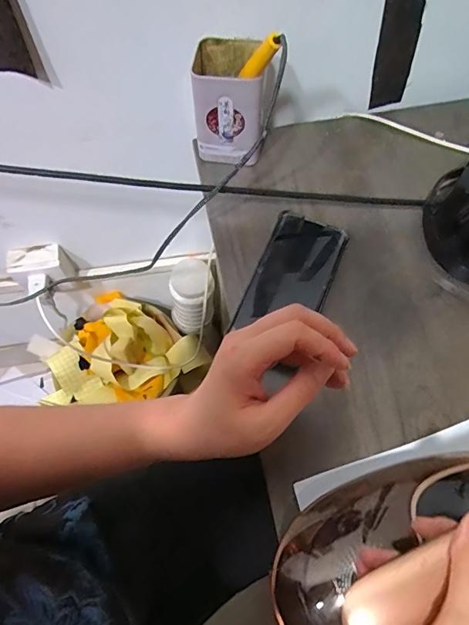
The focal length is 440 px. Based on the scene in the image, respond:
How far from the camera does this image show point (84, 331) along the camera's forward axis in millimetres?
912

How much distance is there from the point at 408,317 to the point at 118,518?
14.68 inches

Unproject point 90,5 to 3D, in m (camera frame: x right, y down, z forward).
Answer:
(-0.142, -0.304, 0.437)

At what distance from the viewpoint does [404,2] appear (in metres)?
0.463

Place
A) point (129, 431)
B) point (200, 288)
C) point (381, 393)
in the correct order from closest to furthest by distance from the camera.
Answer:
point (129, 431), point (381, 393), point (200, 288)

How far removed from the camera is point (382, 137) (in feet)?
1.824

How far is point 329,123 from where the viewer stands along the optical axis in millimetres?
560

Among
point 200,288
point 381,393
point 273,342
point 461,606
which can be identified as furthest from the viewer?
point 200,288

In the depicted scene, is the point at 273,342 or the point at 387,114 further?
the point at 387,114

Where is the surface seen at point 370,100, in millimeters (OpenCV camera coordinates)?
(175, -272, 567)

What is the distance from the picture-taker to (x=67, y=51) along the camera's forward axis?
460mm

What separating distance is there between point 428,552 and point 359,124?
494mm

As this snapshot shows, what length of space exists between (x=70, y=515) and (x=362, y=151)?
20.97 inches

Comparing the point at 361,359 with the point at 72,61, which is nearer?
the point at 361,359

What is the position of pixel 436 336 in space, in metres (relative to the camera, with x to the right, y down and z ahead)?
(0.202, 0.024, 0.440)

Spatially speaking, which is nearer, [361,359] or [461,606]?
[461,606]

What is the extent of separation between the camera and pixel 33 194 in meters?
0.618

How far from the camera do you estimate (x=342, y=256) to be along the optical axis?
0.471 metres

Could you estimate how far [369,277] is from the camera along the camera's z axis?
1.524 ft

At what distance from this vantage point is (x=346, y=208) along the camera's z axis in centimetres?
50.0

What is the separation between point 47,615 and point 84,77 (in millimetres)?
495

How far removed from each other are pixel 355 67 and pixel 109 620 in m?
0.582

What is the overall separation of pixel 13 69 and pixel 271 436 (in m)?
0.456
